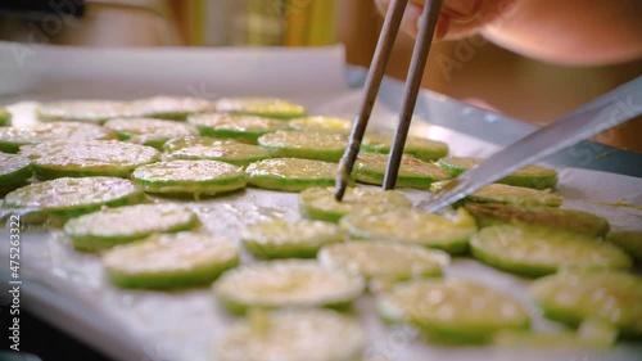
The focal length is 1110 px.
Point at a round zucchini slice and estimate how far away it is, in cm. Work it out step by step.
Position in the image: (543, 251)
Endpoints: (470, 244), (629, 258)
Apparent size = sqrt((629 - 470)^2 + (258 - 244)^2) = 160 px
True size ≈ 4.8 cm
Distance = focal length * true size / apparent size = 1110 * 4.8 / 160 = 33.3 cm
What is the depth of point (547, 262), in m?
0.324
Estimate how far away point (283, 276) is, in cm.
30.4
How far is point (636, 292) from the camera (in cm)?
30.2
